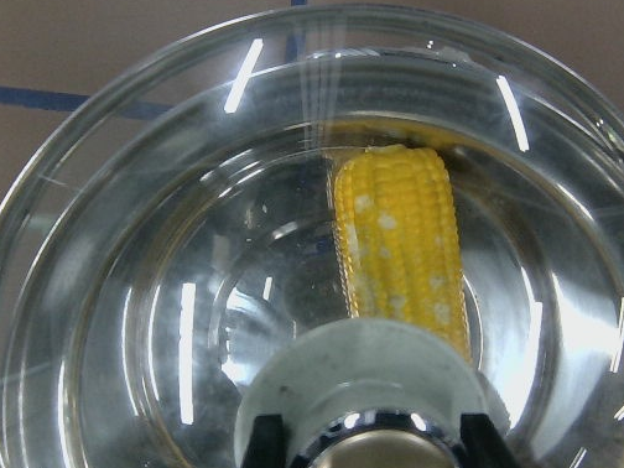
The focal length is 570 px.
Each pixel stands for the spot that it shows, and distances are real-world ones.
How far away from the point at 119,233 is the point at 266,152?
0.202 ft

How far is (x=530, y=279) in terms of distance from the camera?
24.3 centimetres

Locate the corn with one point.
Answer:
[401, 240]

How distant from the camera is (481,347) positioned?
0.265 meters

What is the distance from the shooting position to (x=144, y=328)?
23.9 cm

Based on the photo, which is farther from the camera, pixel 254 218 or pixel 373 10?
pixel 254 218

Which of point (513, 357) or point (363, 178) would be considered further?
point (513, 357)

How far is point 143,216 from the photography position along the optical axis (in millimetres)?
212

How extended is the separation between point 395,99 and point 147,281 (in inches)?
4.76

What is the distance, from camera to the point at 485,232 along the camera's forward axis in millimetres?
247

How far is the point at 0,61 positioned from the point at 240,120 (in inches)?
7.46

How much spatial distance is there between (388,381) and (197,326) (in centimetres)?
14.4

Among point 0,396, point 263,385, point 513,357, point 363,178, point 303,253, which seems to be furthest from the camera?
point 303,253

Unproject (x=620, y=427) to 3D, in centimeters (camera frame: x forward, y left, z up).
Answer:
(20.9, -11.5, -7.2)

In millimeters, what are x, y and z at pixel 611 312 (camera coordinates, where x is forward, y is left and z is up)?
(211, -112, -30)

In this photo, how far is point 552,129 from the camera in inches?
7.60

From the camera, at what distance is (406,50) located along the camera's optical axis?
0.638 feet

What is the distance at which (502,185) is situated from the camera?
21.9 centimetres
